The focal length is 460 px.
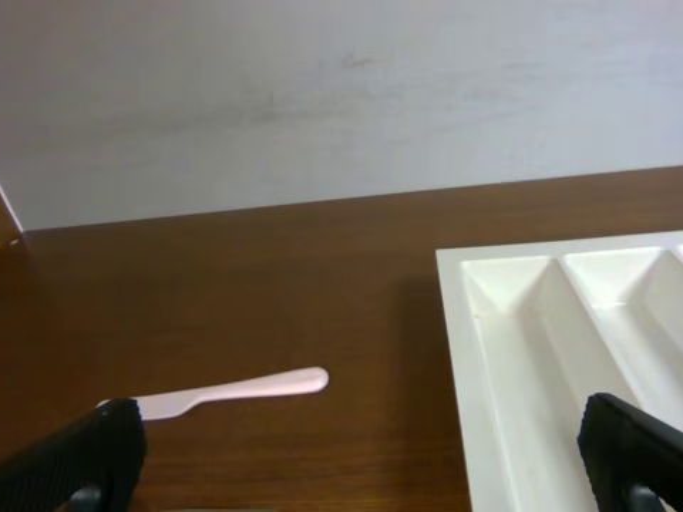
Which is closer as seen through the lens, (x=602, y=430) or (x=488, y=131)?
(x=602, y=430)

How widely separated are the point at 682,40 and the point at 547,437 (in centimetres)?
49.2

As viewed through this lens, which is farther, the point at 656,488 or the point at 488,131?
the point at 488,131

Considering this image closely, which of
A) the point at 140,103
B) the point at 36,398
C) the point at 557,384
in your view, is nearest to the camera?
the point at 557,384

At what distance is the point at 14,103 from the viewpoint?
23.05 inches

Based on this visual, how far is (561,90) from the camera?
529mm

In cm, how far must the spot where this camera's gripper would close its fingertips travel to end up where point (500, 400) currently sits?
23.1

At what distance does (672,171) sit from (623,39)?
6.81 inches

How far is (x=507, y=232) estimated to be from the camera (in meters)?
0.474

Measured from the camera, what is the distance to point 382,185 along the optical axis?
600 millimetres

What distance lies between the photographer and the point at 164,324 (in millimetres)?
422

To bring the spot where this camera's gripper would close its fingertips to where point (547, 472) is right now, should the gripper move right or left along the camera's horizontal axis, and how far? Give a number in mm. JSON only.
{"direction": "right", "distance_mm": 110}

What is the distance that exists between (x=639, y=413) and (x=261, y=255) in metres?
0.456

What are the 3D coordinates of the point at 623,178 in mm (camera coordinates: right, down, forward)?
(349, -96, 548)

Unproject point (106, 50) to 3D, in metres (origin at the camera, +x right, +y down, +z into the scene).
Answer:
(-0.272, -0.238, 0.547)

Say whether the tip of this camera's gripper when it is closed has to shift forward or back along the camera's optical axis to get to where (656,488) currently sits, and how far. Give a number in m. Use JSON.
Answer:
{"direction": "back", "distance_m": 0.026}

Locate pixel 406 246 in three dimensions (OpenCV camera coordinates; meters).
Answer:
(0.068, -0.010, 0.481)

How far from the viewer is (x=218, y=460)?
0.289 metres

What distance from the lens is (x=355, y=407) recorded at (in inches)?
12.12

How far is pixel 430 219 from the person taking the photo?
1.724 feet

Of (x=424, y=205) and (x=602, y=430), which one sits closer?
(x=602, y=430)

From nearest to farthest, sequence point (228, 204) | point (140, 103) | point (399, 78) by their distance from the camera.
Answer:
point (399, 78), point (140, 103), point (228, 204)

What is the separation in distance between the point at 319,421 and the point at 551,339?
0.582ft

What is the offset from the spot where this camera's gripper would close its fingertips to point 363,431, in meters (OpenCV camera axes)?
(0.010, 0.077, 0.196)

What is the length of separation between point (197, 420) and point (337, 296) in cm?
15.9

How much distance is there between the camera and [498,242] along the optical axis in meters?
0.460

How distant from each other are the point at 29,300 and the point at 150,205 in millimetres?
192
